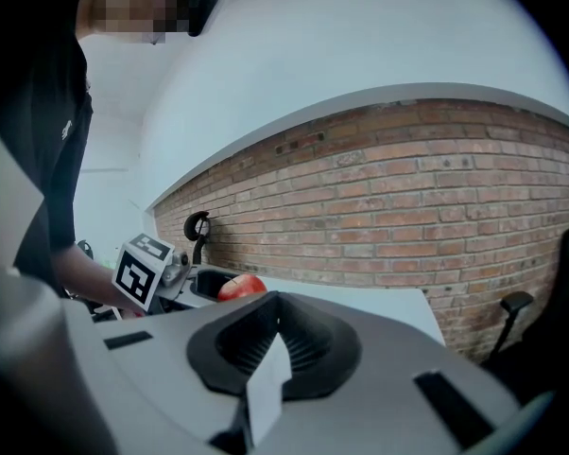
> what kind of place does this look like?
an indoor room, maybe an office or lab
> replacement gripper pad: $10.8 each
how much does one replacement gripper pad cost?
$10.8
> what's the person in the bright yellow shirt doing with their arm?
the shirt is actually black; their arm is reaching down
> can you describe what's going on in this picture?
it's a wide, fisheye view over a pale gripper with a dark ribbed piece in the middle, with something round and red just behind it. a person in a dark top stands on the left, near a white cube with black square markers. behind them there's a white surface, a brick wall and parts of black chairs.
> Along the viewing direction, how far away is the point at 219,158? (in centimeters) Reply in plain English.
Depth: 66.4 cm.
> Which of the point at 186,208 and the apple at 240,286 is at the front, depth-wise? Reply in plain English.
The apple at 240,286 is nearer.
